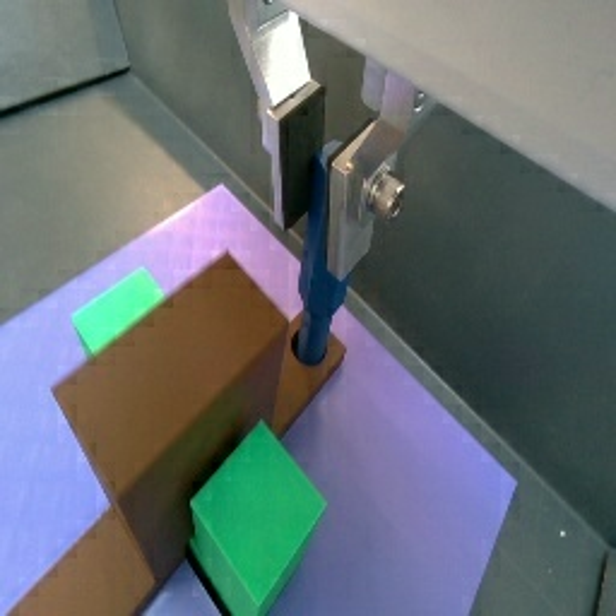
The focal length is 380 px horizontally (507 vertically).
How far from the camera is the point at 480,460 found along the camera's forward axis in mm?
195

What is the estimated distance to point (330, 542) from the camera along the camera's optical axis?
16.4 cm

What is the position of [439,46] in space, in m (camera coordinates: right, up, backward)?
(0.025, 0.035, -0.067)

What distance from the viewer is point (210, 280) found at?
0.404 feet

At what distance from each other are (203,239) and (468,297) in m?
0.181

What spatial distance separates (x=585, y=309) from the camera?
219 millimetres

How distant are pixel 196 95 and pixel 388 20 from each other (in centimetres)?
33.7

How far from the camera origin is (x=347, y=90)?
0.900 ft

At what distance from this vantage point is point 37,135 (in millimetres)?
344

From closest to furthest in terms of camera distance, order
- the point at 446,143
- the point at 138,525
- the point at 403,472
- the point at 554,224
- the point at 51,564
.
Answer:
the point at 138,525 < the point at 51,564 < the point at 403,472 < the point at 554,224 < the point at 446,143

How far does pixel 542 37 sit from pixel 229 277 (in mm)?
94

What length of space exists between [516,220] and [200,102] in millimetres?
289

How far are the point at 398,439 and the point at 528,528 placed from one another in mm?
119

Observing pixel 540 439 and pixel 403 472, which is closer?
pixel 403 472

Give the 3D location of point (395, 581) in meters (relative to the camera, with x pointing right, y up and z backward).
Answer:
(0.041, -0.089, -0.161)

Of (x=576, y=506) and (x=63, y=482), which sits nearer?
(x=63, y=482)

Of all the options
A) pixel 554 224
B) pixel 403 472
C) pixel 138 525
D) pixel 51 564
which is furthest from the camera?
pixel 554 224

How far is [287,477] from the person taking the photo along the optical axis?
119 mm

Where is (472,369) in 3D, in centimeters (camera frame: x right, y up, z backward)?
(12.3, -3.3, -26.8)

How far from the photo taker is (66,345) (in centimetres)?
19.0

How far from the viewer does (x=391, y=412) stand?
0.201m

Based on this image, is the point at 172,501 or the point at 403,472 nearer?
the point at 172,501

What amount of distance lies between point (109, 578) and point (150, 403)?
0.073 metres
